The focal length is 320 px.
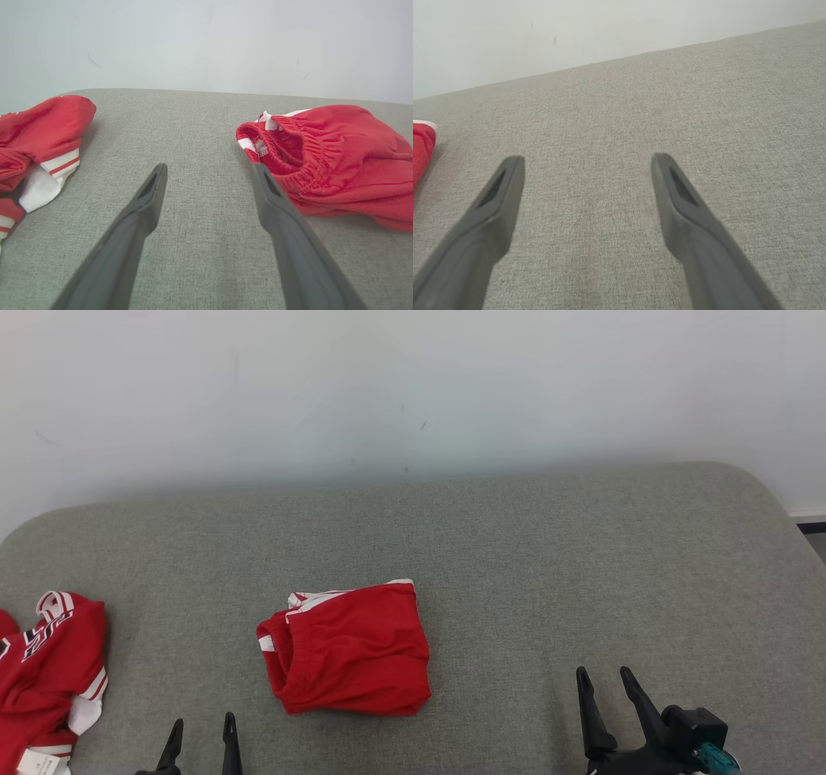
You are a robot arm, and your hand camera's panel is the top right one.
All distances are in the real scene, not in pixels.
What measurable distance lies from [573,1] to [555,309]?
53.7 cm

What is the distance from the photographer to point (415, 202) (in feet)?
0.82

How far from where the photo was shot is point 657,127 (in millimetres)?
270

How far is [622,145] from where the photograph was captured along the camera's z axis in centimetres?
26.0

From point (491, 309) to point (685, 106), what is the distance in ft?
0.72

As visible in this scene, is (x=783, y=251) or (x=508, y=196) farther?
(x=783, y=251)

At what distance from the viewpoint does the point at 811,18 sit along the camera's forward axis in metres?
0.59

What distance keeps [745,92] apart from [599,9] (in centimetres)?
37.9

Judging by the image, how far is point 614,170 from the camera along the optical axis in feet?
0.78

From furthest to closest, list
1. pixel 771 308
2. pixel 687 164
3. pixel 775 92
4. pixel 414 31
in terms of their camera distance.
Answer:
pixel 414 31, pixel 775 92, pixel 687 164, pixel 771 308

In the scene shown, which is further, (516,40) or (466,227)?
(516,40)

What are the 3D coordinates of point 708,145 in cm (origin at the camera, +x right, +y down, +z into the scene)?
(6.7, -0.7, 24.2)

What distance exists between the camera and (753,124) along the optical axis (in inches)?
9.97

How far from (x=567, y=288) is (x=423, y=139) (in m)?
0.20

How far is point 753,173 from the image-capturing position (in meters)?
0.21

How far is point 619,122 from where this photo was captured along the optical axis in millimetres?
287

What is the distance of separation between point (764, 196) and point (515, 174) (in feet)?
0.52

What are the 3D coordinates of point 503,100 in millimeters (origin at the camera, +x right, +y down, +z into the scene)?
(-141, -67, 382)

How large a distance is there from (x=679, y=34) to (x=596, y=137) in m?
0.41

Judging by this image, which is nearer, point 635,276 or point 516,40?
point 635,276

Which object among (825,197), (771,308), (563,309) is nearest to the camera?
(771,308)

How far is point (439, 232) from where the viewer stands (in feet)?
0.72

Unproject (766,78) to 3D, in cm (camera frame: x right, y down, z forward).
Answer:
(14.0, -7.3, 30.9)
